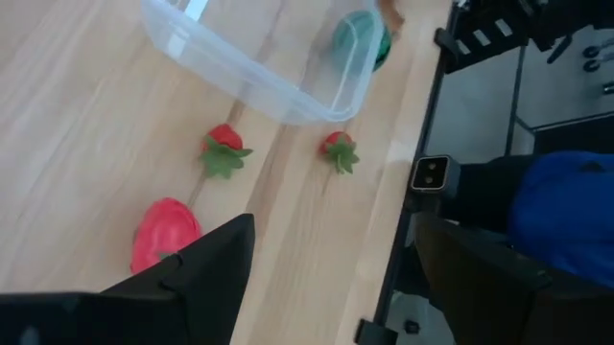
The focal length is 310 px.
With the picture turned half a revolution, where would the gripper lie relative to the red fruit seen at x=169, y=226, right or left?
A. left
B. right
A
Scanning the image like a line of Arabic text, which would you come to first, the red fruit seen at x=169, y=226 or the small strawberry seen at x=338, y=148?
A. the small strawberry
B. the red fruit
A
